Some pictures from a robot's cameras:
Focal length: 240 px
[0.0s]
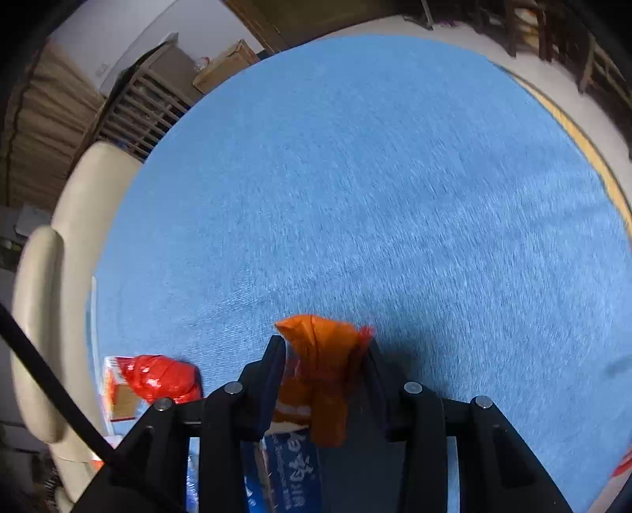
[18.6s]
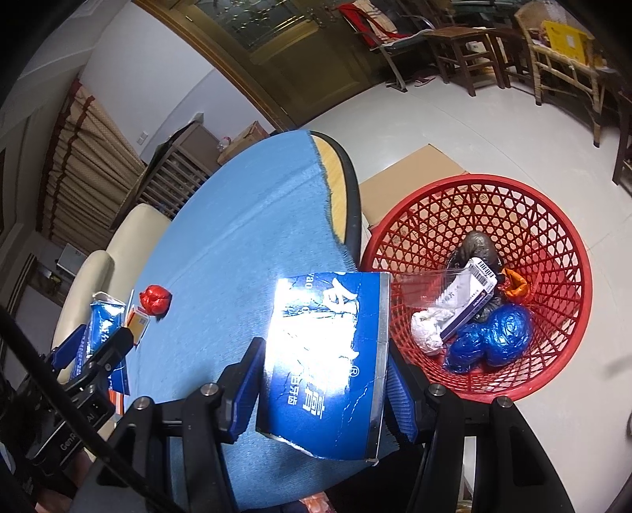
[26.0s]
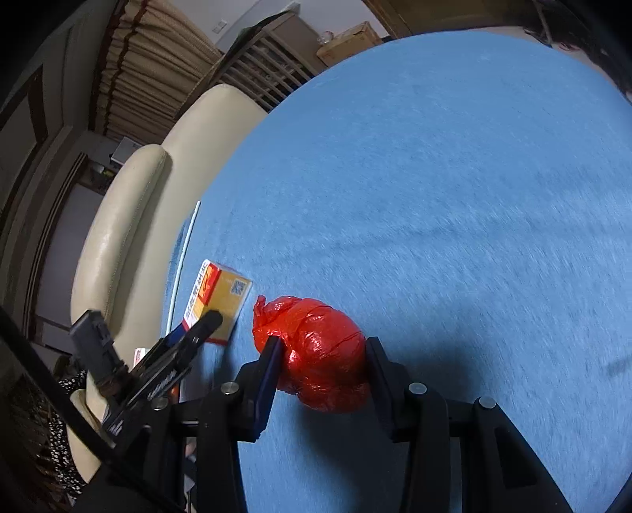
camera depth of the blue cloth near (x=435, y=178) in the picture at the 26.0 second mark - 14.7 cm
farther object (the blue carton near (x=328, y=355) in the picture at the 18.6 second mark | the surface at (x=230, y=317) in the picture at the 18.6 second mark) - The surface at (x=230, y=317) in the picture at the 18.6 second mark
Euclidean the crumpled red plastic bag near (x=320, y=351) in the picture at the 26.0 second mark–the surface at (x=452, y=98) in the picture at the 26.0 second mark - 23.6 cm
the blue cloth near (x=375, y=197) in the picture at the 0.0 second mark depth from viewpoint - 14.1 cm
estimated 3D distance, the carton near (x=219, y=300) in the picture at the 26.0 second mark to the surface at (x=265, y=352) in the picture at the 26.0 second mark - 15.8 cm
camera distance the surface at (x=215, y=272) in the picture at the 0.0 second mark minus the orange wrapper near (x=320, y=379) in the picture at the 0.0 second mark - 8.0 cm
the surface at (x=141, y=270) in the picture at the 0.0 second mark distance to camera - 25.9 cm
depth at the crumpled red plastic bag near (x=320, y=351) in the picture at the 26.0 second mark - 9.6 cm
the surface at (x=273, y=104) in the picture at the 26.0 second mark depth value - 169.5 cm
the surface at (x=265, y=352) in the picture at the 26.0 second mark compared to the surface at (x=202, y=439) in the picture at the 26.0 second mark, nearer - The surface at (x=202, y=439) in the picture at the 26.0 second mark
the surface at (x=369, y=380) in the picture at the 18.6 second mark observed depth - 8.6 cm
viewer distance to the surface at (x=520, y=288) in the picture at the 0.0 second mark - 9.5 cm
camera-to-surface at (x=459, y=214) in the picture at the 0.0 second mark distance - 11.7 cm
